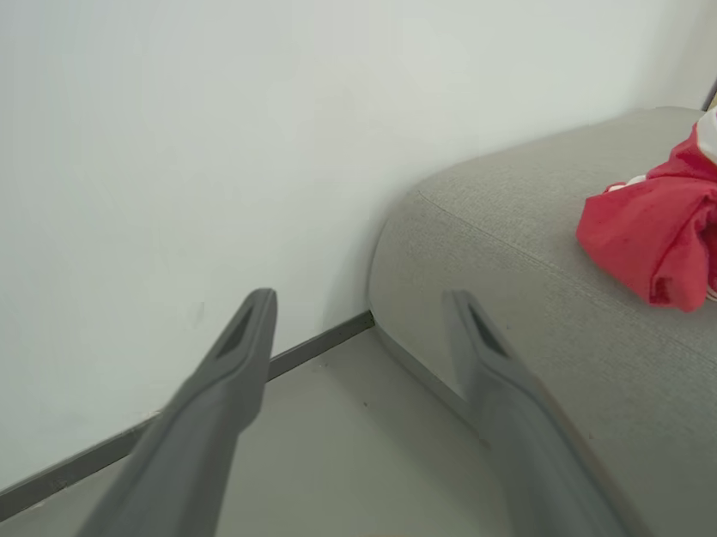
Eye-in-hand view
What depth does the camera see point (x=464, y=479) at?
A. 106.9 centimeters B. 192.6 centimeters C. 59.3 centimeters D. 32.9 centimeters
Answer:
C.
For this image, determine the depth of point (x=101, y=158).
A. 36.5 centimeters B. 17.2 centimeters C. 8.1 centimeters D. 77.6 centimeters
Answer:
A.
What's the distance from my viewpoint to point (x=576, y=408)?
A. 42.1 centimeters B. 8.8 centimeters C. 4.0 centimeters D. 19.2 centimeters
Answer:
A.
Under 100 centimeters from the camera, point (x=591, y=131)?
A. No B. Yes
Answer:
B.
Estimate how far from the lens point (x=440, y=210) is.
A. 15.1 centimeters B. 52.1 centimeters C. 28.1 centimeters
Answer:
B.
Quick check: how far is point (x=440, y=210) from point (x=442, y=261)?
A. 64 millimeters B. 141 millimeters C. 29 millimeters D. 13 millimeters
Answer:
A.
